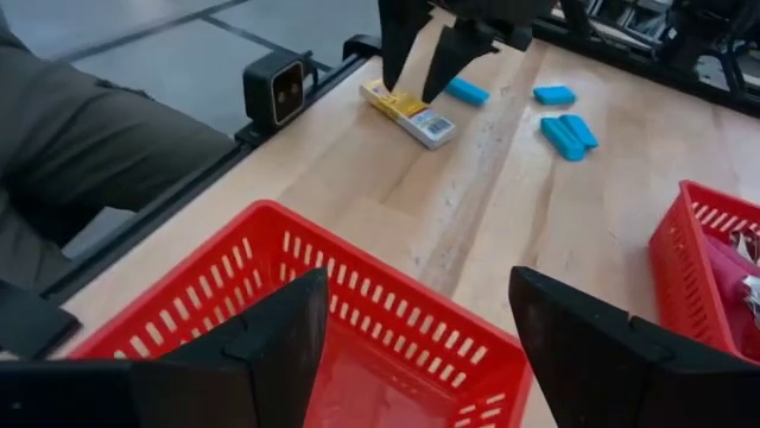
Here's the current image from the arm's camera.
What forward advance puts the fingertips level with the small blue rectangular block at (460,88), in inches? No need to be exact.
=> 13 in
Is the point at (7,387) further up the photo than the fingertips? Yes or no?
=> no
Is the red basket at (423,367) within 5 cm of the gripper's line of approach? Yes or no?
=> no
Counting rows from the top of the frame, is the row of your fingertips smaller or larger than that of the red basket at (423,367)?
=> smaller
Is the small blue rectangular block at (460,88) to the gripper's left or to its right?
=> right
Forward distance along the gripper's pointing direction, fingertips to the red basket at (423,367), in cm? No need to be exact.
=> 7 cm
